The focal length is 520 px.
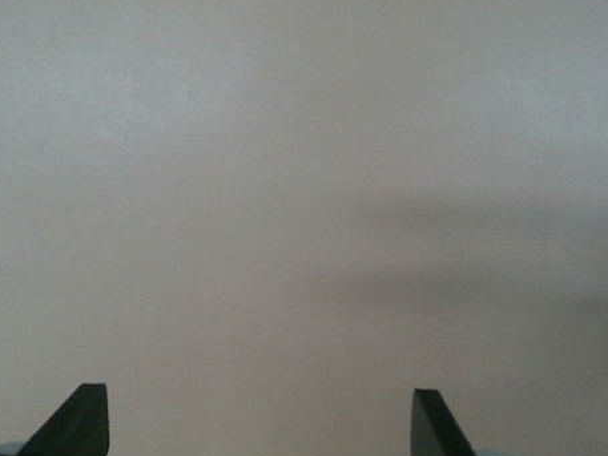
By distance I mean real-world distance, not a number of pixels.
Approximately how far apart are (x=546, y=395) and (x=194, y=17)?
2.033 feet

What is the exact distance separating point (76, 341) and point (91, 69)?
12.68 inches

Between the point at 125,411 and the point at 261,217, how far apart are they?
0.297 meters

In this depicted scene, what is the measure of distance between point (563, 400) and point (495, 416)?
0.087 metres

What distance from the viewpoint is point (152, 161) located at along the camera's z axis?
1.939 ft

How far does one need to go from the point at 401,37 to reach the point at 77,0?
36.3 centimetres

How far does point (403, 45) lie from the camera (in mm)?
581

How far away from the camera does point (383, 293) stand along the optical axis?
623 millimetres

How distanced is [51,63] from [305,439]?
541 millimetres

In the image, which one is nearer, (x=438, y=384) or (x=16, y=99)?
(x=16, y=99)

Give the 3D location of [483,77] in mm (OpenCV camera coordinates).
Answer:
(205, -172, 590)

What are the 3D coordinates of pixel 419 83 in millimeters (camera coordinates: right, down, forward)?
(132, -165, 588)

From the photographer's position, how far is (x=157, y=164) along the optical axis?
0.592m

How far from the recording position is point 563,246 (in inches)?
24.49

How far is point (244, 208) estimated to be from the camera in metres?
0.602

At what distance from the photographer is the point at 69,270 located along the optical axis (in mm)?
607

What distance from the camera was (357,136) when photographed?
59.5 cm

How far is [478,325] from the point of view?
0.633 m

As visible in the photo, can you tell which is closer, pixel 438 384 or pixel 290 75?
pixel 290 75

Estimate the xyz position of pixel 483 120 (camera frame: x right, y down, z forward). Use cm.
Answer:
(20.7, -12.5, 59.7)
